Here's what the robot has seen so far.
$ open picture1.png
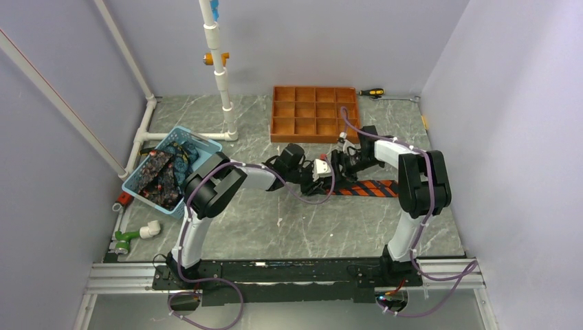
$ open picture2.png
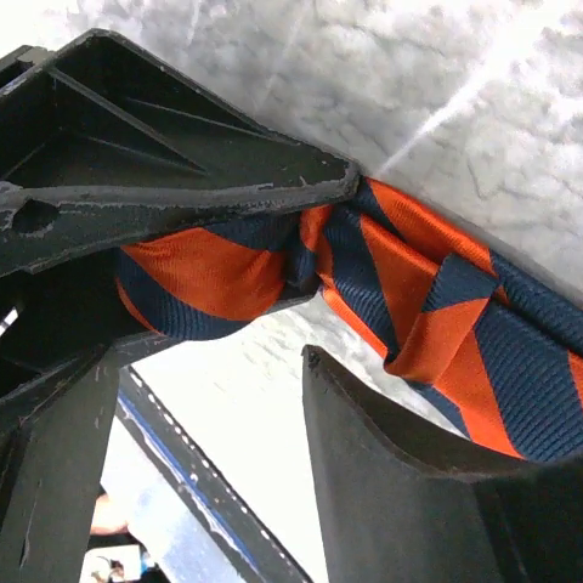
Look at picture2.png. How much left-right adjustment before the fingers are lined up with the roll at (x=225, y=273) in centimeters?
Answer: Right: 0.5 cm
